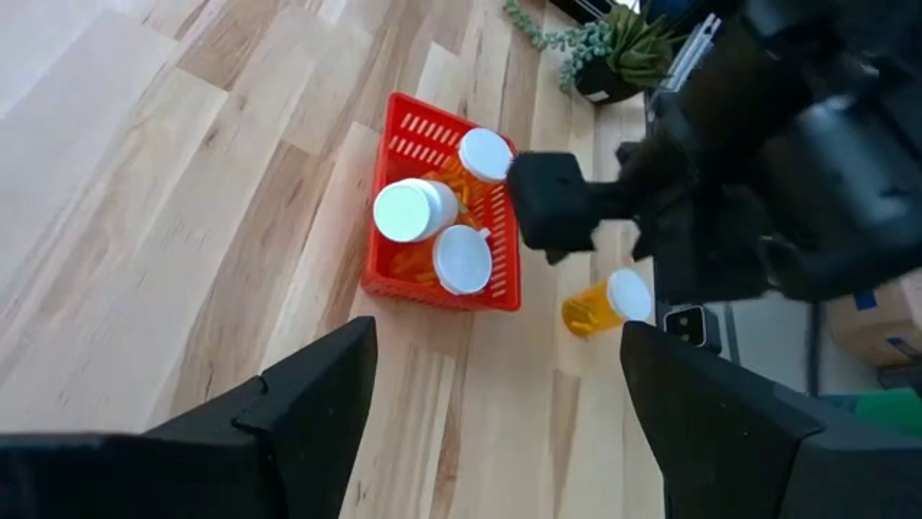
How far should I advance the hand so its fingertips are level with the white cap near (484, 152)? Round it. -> around 0.26 m
